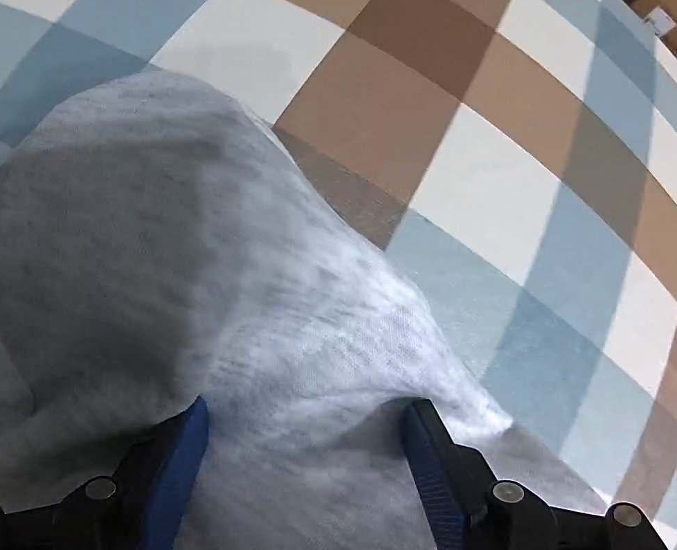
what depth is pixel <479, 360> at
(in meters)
~0.180 meters
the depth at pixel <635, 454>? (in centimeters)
~19.1 centimeters
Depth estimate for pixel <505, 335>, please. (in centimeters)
~18.6 centimeters
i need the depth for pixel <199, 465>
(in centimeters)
~10.7 centimeters
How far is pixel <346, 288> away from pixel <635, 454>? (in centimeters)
~21.0 centimeters
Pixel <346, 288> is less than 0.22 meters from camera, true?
yep
